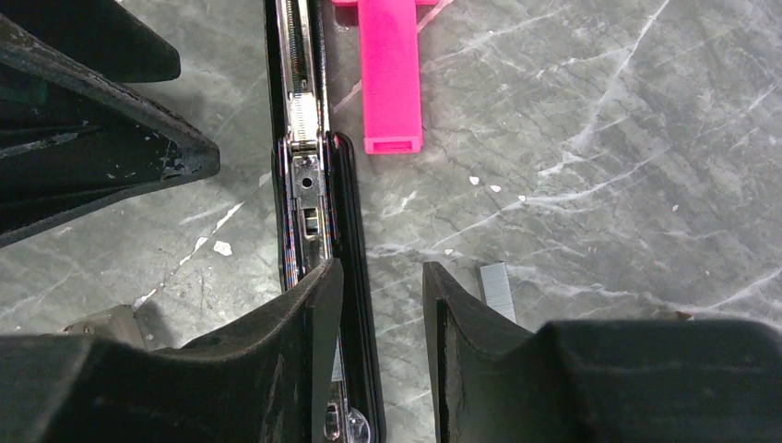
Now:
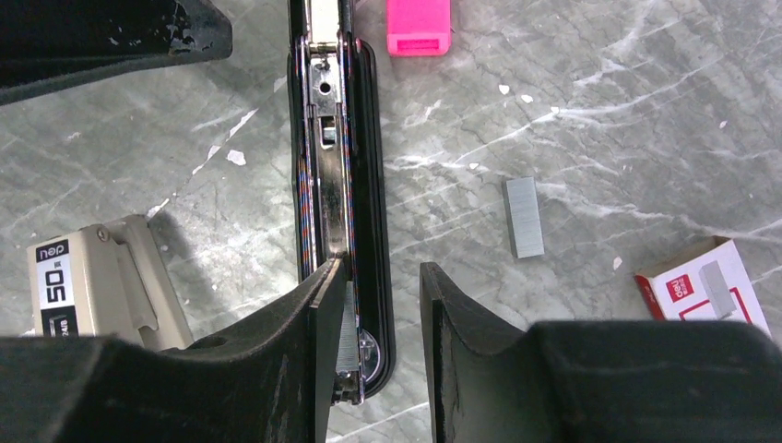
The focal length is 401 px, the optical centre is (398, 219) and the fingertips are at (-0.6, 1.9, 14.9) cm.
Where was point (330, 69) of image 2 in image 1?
[311, 165]
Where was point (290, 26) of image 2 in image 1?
[273, 126]
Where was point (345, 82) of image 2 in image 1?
[325, 176]
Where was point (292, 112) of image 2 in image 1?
[276, 205]
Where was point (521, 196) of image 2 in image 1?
[494, 281]
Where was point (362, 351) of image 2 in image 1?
[353, 429]
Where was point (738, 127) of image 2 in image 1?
[689, 210]
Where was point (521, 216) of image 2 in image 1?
[495, 299]
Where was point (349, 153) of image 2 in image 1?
[332, 237]
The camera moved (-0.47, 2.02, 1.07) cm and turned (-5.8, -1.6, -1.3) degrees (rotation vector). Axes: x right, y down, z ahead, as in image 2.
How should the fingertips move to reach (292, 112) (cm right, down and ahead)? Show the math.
In image 1: (276, 205)
Lens distortion: small
With the camera's turn undone = (276, 205) rotated by (5.8, 1.6, 1.3) degrees = (288, 162)
Shift in y = 162 - 112 = 50 px
Pixels from centre = 162 - 219 = -57 px
Depth = (focal length * move down - pixels from centre * move ahead) / shift = (401 * 2.02 - (-57) * 1.07) / 50 = (810.02 - (-60.99)) / 50 = 871.01 / 50 = 17.4 cm
Right of the camera = (x - centre x) * depth / focal length = (292 - 398) * 17.4 / 401 = -4.6 cm
Down from the camera = (y - centre y) * depth / focal length = (112 - 219) * 17.4 / 401 = -4.6 cm
From the fingertips = (right, down, depth) - fingertips = (-4.6, -4.6, 17.4) - (-0.6, 1.9, 14.9) = (-4.0, -6.5, 2.5) cm
Would closing now pinch that exact spot? no
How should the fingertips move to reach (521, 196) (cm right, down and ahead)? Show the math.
In image 1: (494, 281)
Lens distortion: small
With the camera's turn undone = (494, 281) rotated by (5.8, 1.6, 1.3) degrees = (504, 242)
Shift in y = 242 - 196 = 46 px
Pixels from centre = 242 - 219 = 23 px
Depth = (focal length * move down - pixels from centre * move ahead) / shift = (401 * 2.02 - 23 * 1.07) / 46 = (810.02 - 24.61) / 46 = 785.41 / 46 = 17.1 cm
Right of the camera = (x - centre x) * depth / focal length = (521 - 398) * 17.1 / 401 = 5.2 cm
Down from the camera = (y - centre y) * depth / focal length = (196 - 219) * 17.1 / 401 = -1.0 cm
From the fingertips = (right, down, depth) - fingertips = (5.2, -1.0, 17.1) - (-0.6, 1.9, 14.9) = (5.8, -2.9, 2.2) cm
Would closing now pinch that exact spot? no
